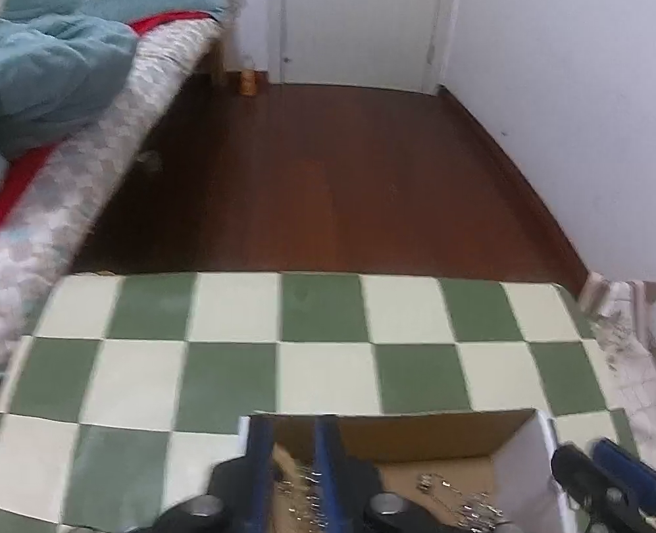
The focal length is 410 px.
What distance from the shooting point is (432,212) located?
1.275 meters

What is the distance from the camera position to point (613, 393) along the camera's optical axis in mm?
308

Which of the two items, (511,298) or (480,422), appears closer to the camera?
(480,422)

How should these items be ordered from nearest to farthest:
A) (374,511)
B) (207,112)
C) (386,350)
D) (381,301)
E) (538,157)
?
1. (374,511)
2. (386,350)
3. (381,301)
4. (538,157)
5. (207,112)

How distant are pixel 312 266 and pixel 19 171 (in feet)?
2.402

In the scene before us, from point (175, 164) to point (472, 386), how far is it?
1.336 metres

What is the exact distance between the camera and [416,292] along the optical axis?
0.371 meters

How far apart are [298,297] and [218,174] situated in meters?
1.091

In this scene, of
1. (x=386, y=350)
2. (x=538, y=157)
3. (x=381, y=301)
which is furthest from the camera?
(x=538, y=157)

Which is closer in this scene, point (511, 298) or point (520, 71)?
point (511, 298)

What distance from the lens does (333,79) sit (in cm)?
206.9

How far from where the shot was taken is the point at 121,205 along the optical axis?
3.829 feet

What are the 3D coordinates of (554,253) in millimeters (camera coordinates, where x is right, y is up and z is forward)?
(753, 64, 1194)

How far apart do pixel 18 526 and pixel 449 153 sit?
68.38 inches

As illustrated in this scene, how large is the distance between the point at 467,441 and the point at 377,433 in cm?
6.9

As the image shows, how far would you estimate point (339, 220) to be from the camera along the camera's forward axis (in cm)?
118.7

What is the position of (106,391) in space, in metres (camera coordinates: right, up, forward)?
(-0.170, -0.093, 0.265)

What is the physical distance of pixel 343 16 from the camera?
179.8 centimetres

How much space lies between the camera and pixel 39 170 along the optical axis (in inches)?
17.90

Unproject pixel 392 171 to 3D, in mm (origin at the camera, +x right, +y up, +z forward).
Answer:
(237, 349, 1437)

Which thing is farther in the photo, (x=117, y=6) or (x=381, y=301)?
(x=117, y=6)

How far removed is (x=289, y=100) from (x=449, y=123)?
2.589ft

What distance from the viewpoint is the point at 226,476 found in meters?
0.083
